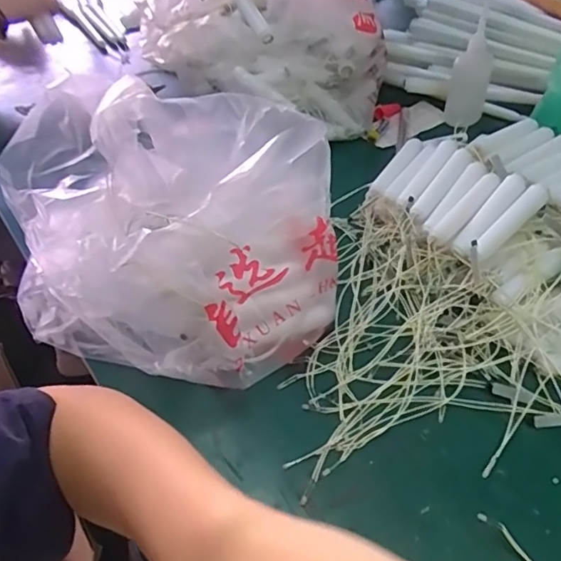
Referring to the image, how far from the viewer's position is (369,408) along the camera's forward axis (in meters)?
0.418

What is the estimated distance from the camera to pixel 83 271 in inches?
15.53

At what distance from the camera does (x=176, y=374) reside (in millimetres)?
413

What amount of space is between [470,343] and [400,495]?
13.5cm

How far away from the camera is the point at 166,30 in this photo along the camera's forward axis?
703mm

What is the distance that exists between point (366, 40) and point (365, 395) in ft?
1.425

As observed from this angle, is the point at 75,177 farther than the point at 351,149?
No

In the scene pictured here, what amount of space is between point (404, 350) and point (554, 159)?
270 millimetres

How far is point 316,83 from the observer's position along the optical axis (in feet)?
2.165

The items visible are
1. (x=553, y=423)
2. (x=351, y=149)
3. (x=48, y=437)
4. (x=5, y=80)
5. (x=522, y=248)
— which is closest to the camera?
(x=48, y=437)

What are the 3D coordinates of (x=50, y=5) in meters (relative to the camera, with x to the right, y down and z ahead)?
(-0.375, -0.451, 0.889)

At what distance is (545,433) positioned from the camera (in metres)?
0.395

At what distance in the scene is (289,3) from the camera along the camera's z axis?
2.116 feet

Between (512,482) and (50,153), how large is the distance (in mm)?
501

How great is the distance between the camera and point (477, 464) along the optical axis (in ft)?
1.259

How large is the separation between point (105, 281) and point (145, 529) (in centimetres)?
19.7

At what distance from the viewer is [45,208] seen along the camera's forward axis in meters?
0.470

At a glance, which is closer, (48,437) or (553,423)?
(48,437)

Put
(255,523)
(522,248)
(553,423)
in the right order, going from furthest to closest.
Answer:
1. (522,248)
2. (553,423)
3. (255,523)

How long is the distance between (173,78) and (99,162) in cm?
23.6

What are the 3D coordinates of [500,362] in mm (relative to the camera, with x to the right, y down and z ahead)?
(175, 65, 426)

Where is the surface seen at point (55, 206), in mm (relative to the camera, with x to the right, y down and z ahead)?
(-191, -63, 468)

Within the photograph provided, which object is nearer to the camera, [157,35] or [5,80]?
[157,35]
